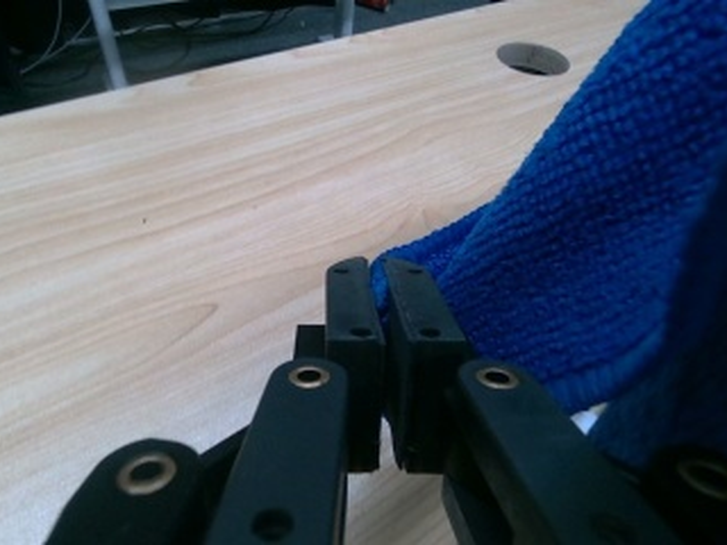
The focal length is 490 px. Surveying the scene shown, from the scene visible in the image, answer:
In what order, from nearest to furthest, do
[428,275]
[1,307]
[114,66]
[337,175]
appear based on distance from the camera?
1. [428,275]
2. [1,307]
3. [337,175]
4. [114,66]

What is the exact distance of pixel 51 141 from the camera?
23.8cm

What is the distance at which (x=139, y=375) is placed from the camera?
16.0 centimetres

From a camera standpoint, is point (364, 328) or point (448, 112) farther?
point (448, 112)

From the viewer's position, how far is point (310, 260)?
0.666ft

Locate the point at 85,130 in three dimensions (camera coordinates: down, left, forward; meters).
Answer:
(-0.075, 0.146, 0.246)

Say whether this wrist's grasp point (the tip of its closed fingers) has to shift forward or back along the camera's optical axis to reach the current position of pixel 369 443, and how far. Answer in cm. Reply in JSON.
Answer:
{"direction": "back", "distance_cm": 3.1}

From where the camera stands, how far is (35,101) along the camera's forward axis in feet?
4.418

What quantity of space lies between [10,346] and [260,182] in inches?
4.87

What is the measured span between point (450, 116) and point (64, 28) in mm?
1682

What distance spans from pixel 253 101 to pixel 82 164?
3.97 inches

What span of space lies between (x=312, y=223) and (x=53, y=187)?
12.2 centimetres

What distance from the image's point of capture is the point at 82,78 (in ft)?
4.762

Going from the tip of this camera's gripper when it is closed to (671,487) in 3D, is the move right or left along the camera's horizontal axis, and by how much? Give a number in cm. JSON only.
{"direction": "right", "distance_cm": 3.2}

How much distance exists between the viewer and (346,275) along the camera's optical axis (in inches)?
4.28

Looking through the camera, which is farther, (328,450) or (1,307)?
(1,307)

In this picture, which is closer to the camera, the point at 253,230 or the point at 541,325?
the point at 541,325

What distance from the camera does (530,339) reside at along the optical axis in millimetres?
110

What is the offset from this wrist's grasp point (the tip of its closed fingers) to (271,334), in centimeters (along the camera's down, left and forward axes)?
(1.6, 3.5, 6.4)

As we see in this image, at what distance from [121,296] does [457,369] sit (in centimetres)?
14.8

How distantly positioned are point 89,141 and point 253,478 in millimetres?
246

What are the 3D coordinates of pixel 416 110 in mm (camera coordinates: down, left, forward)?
(-95, -30, 290)

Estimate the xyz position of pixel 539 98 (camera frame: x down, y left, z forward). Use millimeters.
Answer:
(-107, -108, 312)

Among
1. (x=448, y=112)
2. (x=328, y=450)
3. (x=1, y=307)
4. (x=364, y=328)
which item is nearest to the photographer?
(x=328, y=450)

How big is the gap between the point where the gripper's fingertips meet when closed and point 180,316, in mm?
95

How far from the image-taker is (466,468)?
2.85 inches

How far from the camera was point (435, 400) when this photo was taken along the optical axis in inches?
3.13
